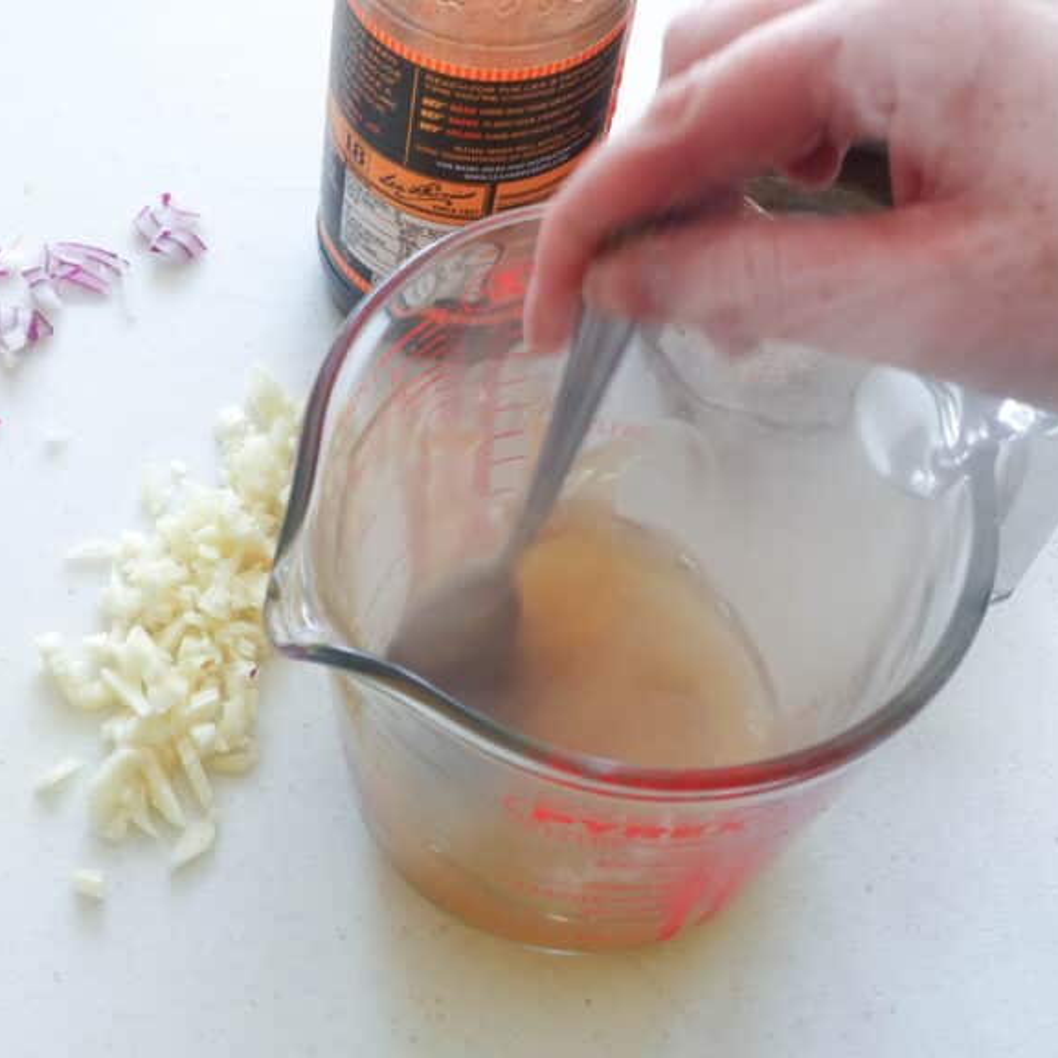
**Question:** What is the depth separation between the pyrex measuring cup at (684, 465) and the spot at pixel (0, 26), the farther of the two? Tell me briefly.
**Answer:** About 117 mm.

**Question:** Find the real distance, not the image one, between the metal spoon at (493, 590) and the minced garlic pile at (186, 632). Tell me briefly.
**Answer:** About 68 mm, straight-line.

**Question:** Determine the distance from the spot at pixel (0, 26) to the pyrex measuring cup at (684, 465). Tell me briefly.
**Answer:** Best guess: 222 mm.

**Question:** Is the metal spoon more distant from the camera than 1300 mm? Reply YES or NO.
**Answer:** NO

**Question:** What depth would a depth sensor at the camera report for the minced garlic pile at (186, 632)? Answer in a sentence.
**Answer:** It's roughly 554 mm from the lens.

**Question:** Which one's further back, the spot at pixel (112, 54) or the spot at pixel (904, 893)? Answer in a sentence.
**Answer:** The spot at pixel (112, 54) is deeper.

